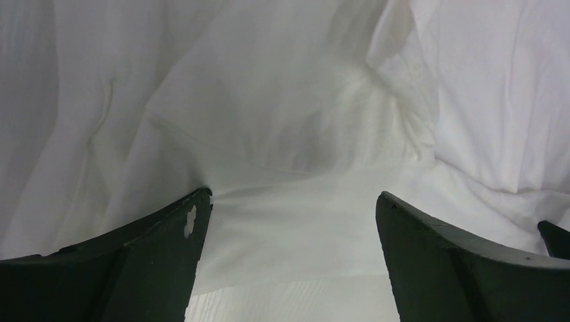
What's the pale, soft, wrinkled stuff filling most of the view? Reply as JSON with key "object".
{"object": "fabric"}
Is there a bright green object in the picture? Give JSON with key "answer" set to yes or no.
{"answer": "no"}
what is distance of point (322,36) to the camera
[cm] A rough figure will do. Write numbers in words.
fifteen centimetres
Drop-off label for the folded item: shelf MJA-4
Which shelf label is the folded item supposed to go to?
Shelf MJA-4
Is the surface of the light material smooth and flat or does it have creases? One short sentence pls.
It has soft creases and folds running across it.
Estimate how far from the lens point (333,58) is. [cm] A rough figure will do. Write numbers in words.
sixteen centimetres
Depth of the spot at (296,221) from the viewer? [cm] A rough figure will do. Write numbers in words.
nineteen centimetres
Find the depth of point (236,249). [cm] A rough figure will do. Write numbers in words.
eighteen centimetres
